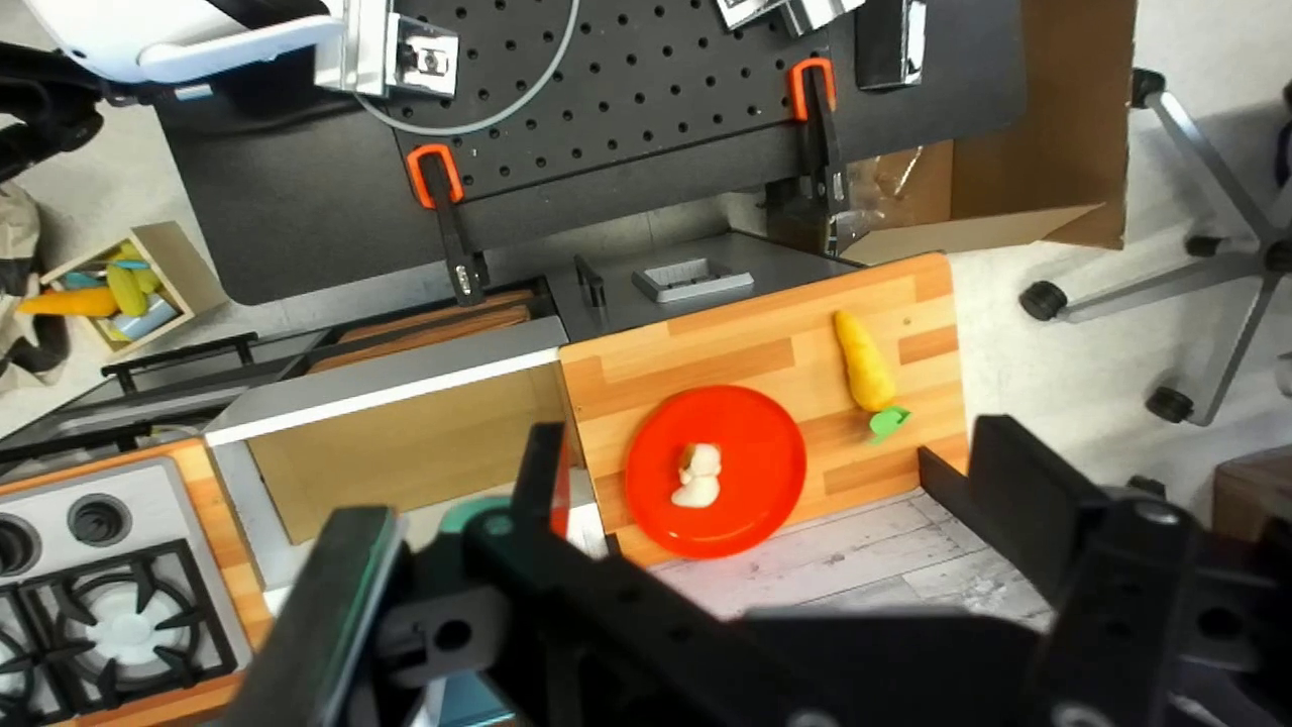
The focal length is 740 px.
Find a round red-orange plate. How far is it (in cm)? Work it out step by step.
Position in the image: (757, 435)
Endpoints: (622, 472), (805, 472)
Apparent size = 805 - 622 = 183 px
True size ≈ 18.1 cm
Depth = focal length * true size / apparent size = 740 * 18.1 / 183 = 73.2 cm
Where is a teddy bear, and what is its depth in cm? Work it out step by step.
Position in the image: (697, 474)
Endpoints: (690, 507), (713, 445)
Apparent size = sqrt((713 - 690)^2 + (507 - 445)^2) = 66 px
True size ≈ 6.5 cm
Depth = focal length * true size / apparent size = 740 * 6.5 / 66 = 72.9 cm
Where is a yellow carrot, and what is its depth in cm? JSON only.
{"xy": [864, 361], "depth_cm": 70.4}
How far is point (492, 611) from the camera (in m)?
0.101
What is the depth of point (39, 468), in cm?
70.6
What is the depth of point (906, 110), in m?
0.539
